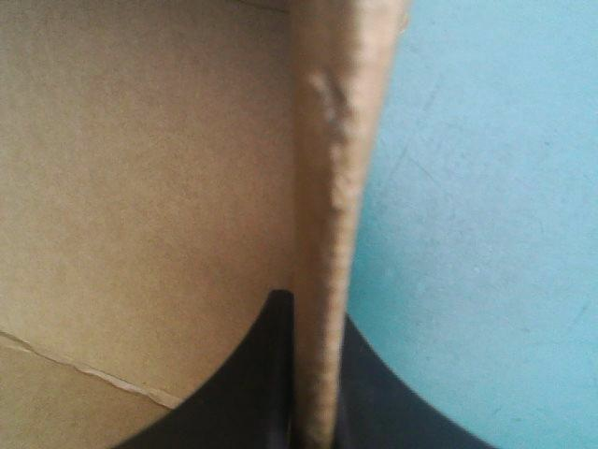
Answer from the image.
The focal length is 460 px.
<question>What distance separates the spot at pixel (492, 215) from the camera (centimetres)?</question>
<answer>Roughly 29.7 centimetres from the viewpoint.</answer>
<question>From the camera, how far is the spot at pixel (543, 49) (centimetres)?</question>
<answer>The depth is 30.0 centimetres.</answer>
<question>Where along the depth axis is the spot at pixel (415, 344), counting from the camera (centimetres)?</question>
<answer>It's roughly 29.9 centimetres from the lens.</answer>
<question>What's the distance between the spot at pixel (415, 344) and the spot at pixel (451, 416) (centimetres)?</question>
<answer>Best guess: 4.9 centimetres.</answer>
